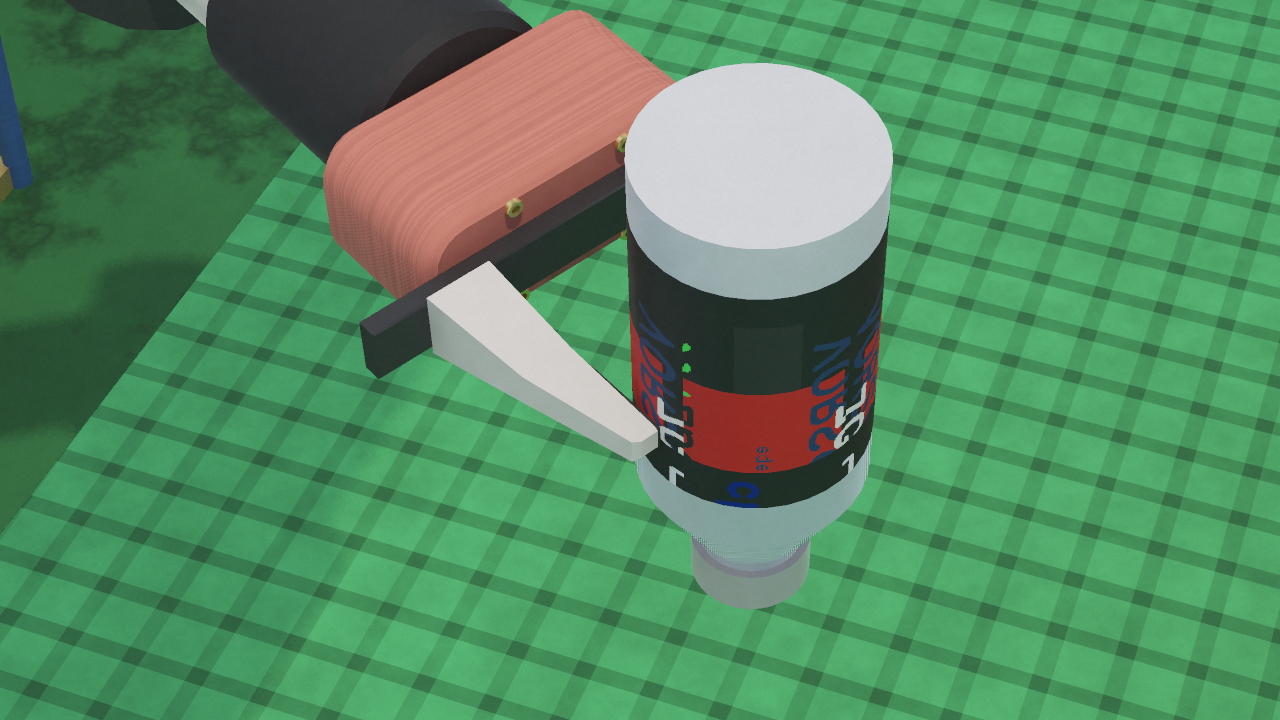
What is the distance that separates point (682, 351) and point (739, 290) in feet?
0.09

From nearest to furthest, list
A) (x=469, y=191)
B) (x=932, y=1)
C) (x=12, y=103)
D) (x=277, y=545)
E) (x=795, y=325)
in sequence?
(x=795, y=325) → (x=469, y=191) → (x=12, y=103) → (x=277, y=545) → (x=932, y=1)

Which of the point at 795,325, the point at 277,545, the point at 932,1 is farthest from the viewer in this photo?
the point at 932,1

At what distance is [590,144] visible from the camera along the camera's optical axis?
603mm

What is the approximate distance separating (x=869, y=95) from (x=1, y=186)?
147.7cm

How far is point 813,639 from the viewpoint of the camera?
1.98m

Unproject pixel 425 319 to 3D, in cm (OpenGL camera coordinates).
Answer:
(-5.0, 1.0, -58.7)

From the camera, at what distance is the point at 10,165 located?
3.558ft

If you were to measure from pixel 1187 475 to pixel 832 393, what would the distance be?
161.7 centimetres

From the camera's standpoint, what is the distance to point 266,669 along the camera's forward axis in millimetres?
1962

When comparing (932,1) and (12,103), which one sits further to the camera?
(932,1)

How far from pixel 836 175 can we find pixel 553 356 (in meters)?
0.09

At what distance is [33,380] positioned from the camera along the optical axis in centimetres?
101.1

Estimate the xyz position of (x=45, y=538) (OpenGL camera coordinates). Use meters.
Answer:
(-0.490, -0.147, -2.057)

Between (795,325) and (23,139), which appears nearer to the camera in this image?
(795,325)

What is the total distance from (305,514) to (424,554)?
11.1 centimetres

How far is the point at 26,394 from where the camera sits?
39.60 inches

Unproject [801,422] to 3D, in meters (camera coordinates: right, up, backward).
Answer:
(0.036, -0.014, -0.549)

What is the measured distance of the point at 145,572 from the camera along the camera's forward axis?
79.98 inches

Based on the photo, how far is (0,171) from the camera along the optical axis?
108.4cm

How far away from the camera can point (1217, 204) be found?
92.39 inches

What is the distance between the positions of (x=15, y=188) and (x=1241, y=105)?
5.305 ft
